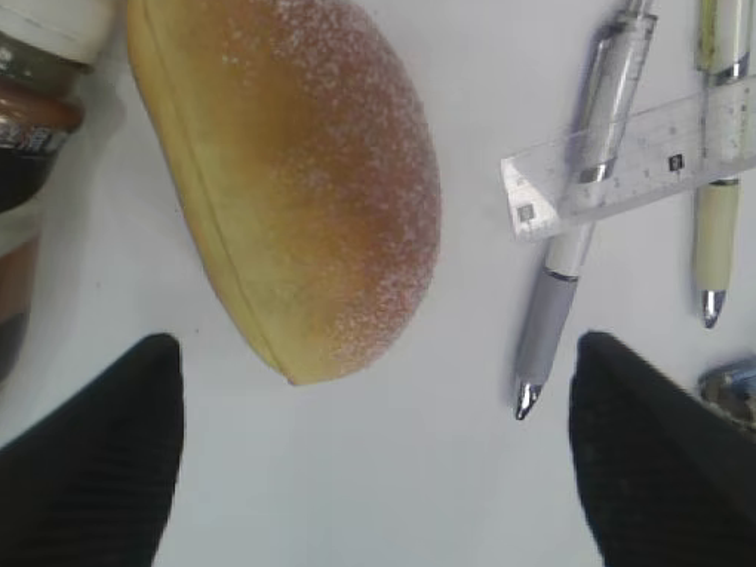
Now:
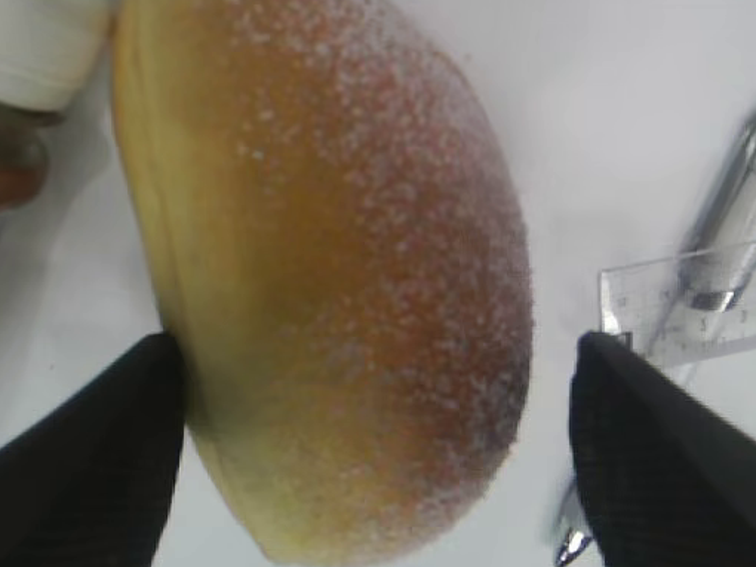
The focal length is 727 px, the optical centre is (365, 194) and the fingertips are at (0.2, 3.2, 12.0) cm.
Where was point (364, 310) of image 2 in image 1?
[318, 147]
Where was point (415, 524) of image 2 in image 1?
[379, 308]
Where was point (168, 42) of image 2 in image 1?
[166, 1]
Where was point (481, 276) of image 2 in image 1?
[389, 118]
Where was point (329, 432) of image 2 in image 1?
[309, 242]
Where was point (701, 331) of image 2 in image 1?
[587, 199]
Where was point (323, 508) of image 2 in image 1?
[314, 305]
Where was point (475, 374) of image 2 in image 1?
[397, 185]
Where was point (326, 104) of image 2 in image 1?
[274, 21]
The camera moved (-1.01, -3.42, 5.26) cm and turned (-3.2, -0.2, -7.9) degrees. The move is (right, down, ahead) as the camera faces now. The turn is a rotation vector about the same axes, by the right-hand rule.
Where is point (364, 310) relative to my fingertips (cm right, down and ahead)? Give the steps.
Match in image 1: (318, 147)
Lens distortion: small
Corrected for the turn = (318, 147) rotated by (3.2, 0.2, 7.9) degrees = (330, 100)
Shift in y = 100 - 310 = -210 px
Pixels from centre = 100 - 194 = -94 px
Depth = (focal length * move down - pixels from centre * move ahead) / shift = (727 * (-3.42) - (-94) * 5.26) / (-210) = (-2486.34 - (-494.44)) / (-210) = -1991.9 / (-210) = 9.5 cm
Right of the camera = (x - centre x) * depth / focal length = (364 - 365) * 9.5 / 727 = 0.0 cm
Down from the camera = (y - centre y) * depth / focal length = (310 - 194) * 9.5 / 727 = 1.5 cm
From the fingertips = (right, down, depth) - fingertips = (0.0, 1.5, 9.5) - (0.2, 3.2, 12.0) = (-0.2, -1.7, -2.5) cm
Between the fingers? no
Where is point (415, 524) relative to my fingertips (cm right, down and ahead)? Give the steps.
Match in image 1: (379, 308)
Lens distortion: small
Corrected for the turn = (379, 308) rotated by (3.2, 0.2, 7.9) degrees = (369, 268)
Shift in y = 268 - 524 = -256 px
Pixels from centre = 268 - 194 = 74 px
Depth = (focal length * move down - pixels from centre * move ahead) / shift = (727 * (-3.42) - 74 * 5.26) / (-256) = (-2486.34 - 389.24) / (-256) = -2875.58 / (-256) = 11.2 cm
Right of the camera = (x - centre x) * depth / focal length = (415 - 365) * 11.2 / 727 = 0.8 cm
Down from the camera = (y - centre y) * depth / focal length = (524 - 194) * 11.2 / 727 = 5.1 cm
From the fingertips = (right, down, depth) - fingertips = (0.8, 5.1, 11.2) - (0.2, 3.2, 12.0) = (0.6, 1.9, -0.8) cm
Between the fingers? maybe
